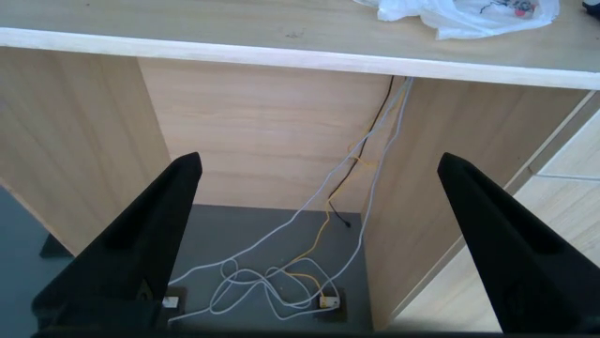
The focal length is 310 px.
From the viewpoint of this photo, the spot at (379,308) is 110.3 centimeters away.
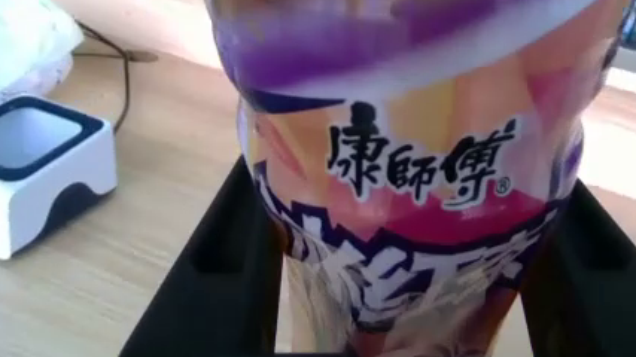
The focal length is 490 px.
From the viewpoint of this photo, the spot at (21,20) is 62.7 centimeters away.
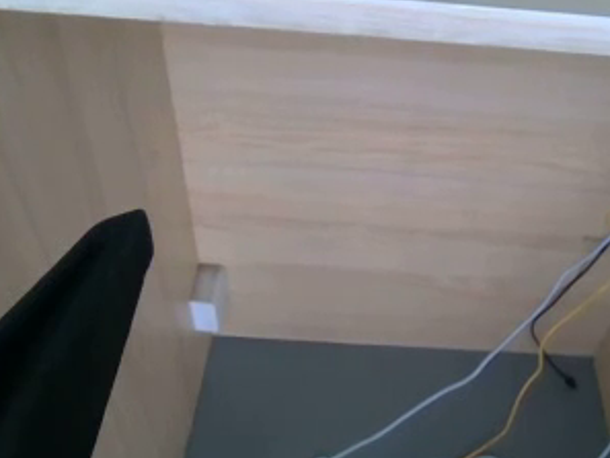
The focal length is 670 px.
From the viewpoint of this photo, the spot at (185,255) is 114.4 centimeters away.
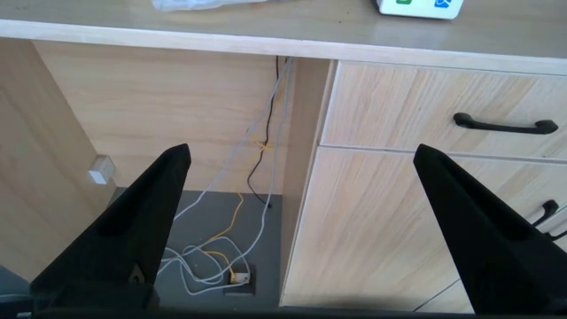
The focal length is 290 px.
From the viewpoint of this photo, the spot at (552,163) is 36.7 centimeters away.
